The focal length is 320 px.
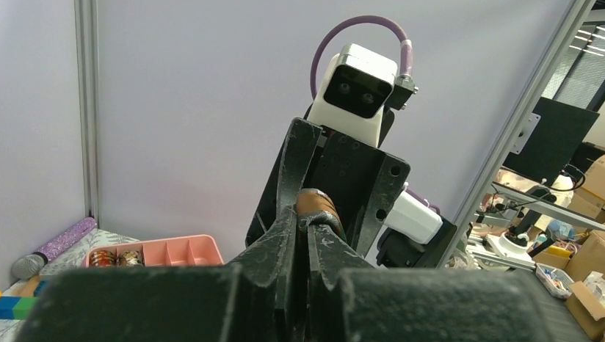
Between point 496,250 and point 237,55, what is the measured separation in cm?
131.4

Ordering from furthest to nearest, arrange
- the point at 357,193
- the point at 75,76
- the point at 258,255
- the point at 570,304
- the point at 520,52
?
the point at 570,304, the point at 75,76, the point at 520,52, the point at 357,193, the point at 258,255

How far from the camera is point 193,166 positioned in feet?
2.882

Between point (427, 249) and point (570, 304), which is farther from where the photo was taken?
point (570, 304)

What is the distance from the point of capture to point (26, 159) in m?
0.694

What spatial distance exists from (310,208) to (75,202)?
994mm

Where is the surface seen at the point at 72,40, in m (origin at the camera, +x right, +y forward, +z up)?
(-0.537, 0.736, 0.304)

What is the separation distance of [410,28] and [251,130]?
1.470ft

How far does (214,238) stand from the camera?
0.964m

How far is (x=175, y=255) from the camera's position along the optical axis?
2.887 ft

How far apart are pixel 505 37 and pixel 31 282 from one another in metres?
1.224

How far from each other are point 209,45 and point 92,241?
649 mm

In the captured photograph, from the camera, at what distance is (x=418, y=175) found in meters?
0.833

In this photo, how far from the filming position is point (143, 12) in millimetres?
733

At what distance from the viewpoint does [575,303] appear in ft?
7.569

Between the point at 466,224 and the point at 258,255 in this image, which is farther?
the point at 466,224

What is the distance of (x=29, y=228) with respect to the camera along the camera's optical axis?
2.465ft

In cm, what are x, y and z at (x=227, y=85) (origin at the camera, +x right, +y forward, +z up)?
(-18.6, 78.4, 21.2)

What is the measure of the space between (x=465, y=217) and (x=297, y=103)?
0.545 meters

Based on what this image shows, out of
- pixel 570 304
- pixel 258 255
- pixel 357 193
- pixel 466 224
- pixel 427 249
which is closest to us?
pixel 258 255

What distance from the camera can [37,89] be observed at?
2.221 feet

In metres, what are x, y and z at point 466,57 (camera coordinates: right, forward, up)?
(0.375, 0.713, 0.259)

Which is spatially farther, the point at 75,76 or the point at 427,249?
the point at 75,76
